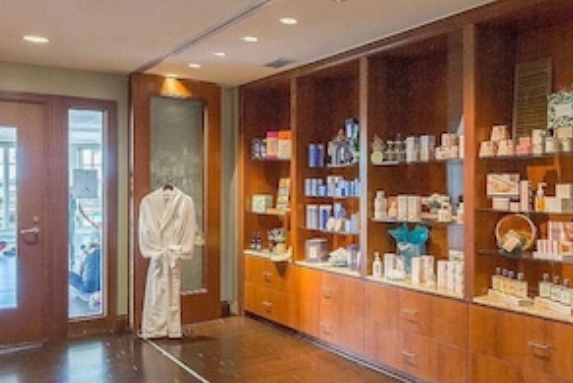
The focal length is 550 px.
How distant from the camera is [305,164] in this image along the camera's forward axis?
566 centimetres

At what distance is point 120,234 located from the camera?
587cm

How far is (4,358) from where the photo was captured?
501cm

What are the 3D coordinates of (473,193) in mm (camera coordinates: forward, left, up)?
(3608, -1286, -11)

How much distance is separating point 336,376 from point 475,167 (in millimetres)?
1985

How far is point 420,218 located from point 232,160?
9.43 feet

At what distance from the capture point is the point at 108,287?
584 centimetres

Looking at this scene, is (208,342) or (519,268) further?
(208,342)

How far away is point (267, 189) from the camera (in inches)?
256

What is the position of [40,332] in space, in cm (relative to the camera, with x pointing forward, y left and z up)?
(551, 235, -136)

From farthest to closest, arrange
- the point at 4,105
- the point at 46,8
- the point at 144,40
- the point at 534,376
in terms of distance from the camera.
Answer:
the point at 4,105 > the point at 144,40 > the point at 46,8 > the point at 534,376

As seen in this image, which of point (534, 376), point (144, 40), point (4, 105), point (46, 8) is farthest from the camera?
point (4, 105)

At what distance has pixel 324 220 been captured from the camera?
5456mm

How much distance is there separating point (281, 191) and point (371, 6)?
3052 mm

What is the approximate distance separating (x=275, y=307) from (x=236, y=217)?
4.04ft

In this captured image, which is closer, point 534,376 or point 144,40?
point 534,376

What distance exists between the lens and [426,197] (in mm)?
4417

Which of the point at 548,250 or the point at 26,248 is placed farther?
the point at 26,248

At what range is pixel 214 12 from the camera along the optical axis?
3.72 m

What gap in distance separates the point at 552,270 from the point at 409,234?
48.5 inches

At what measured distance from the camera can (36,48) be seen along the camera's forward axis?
4772 mm

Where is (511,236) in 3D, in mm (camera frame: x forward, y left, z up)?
(3534, -1515, -300)

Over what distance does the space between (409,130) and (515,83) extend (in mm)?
1114
